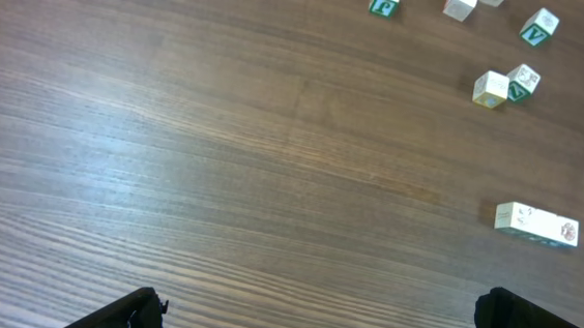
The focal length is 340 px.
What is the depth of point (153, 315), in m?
0.09
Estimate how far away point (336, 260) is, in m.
0.36
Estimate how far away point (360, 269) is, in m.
0.36
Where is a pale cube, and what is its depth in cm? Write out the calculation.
Position in the image: (525, 78)
Opposite edges: (509, 72), (531, 94)
Span in the image = √((531 − 509)² + (94 − 72)²) = 31 px
True span ≈ 3.9 cm
Depth = focal length × true span ÷ span in the image = 340 × 3.9 ÷ 31 = 42.8 cm
